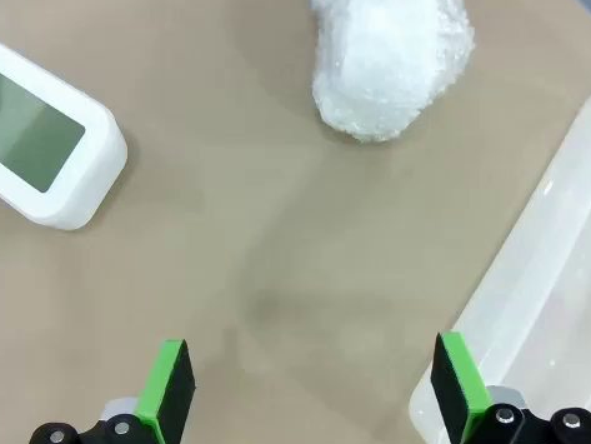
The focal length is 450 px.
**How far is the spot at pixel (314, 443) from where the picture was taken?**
25.2 centimeters.

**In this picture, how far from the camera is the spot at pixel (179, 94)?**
27.0 centimeters.

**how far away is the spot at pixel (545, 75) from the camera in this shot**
30.9 centimeters.

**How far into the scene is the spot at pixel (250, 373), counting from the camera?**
25.4 centimeters.

